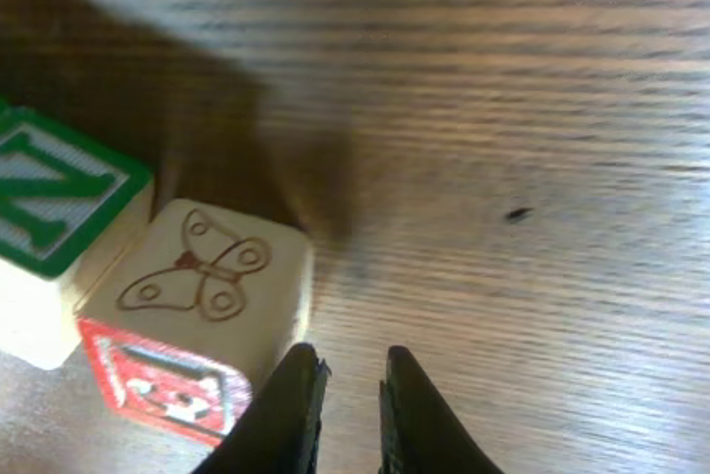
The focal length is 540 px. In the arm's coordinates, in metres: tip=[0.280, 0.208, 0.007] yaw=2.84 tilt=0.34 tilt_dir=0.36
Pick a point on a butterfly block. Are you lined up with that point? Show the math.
Butterfly block: at (192, 317)
Going straight down, the gripper lands at: (368, 301)
Gap right in the image ≈ -0.023 m
Gap up in the image ≈ 0.016 m, after correcting for the viewing angle (in raw pixels, the point is below the landing spot)
Image right, in the arm's axes = (cos(yaw), sin(yaw)) = (cos(2.84), sin(2.84)) = (-0.955, 0.297)
Image up, in the arm's axes = (-sin(yaw), cos(yaw)) = (-0.297, -0.955)
Move = gap right * image right + gap up * image up = -0.023 * (-0.955, 0.297) + 0.016 * (-0.297, -0.955) = (0.017, -0.022) m
Target = tip + move = (0.280, 0.208) + (0.017, -0.022) = (0.297, 0.186) m
Length of the move = sqrt(0.017^2 + (-0.022)^2) = 0.028 m
Lined up (within 0.02 m)? 0.028 >= 0.02, so no
